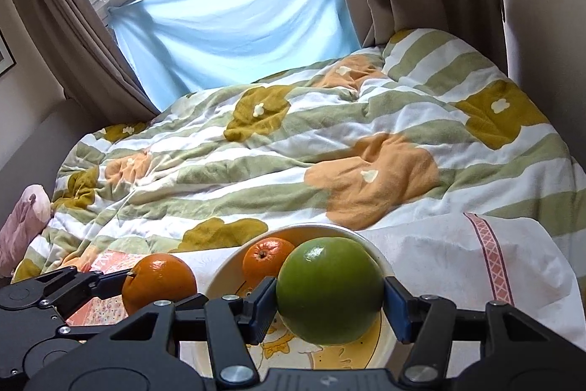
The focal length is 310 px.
Question: Tell me the width of the large green fruit at (328,283) in the real world.
Answer: The large green fruit at (328,283) has a width of 4.4 cm.

Question: From the camera, how far is the large green fruit at (328,283)?
Answer: Measured from the camera, the large green fruit at (328,283) is 11.8 cm away.

Question: Please give distance of the large green fruit at (328,283) from the bowl at (282,349).
Answer: From the large green fruit at (328,283) to the bowl at (282,349) it is 18.4 cm.

